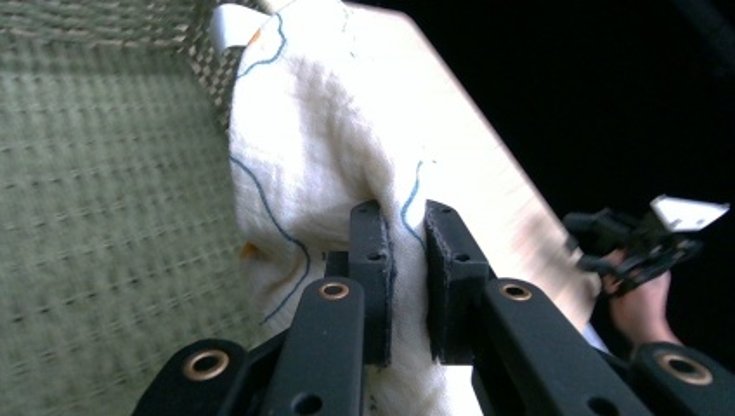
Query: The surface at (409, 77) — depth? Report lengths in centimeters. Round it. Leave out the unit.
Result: 60
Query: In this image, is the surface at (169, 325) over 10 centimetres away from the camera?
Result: Yes
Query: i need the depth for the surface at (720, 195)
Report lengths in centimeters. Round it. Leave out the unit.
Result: 104
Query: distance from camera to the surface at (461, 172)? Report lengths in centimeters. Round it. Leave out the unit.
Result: 55
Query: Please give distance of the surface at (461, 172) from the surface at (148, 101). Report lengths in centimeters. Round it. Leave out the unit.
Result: 40
